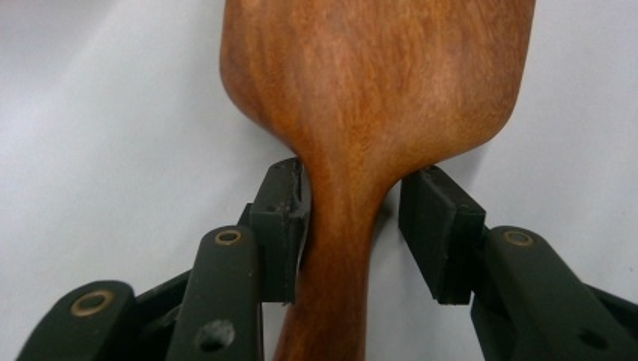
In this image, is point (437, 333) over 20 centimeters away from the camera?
No.
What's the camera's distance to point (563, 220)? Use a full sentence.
In camera coordinates, point (563, 220) has a depth of 11.4 centimeters.
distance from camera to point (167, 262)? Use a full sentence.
The range from the camera to point (167, 262) is 11.1 centimeters.
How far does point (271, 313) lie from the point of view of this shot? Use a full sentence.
Point (271, 313) appears at a camera distance of 9.8 centimeters.
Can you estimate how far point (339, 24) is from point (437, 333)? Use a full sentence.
The real-world distance between point (437, 333) and point (339, 24) is approximately 9.9 centimeters.
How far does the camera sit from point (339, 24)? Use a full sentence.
Seen from the camera, point (339, 24) lies at a depth of 7.4 centimeters.
